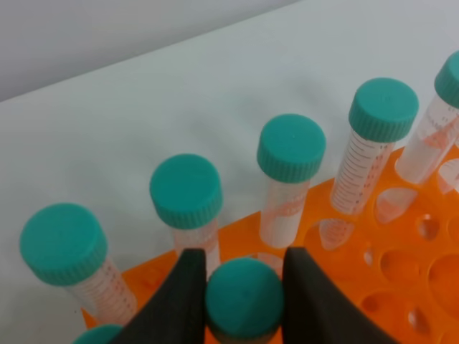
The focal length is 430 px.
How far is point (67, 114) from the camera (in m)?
0.310
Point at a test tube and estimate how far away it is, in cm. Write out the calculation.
Pixel: (244, 300)
Opposite edges: (206, 300), (283, 300)
Size in pixels = 283 - 206 = 77 px
Physical size: about 1.9 cm
Depth = focal length * physical size / size in pixels = 430 * 1.9 / 77 = 10.6 cm
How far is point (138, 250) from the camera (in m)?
0.247
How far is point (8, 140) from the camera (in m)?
0.294
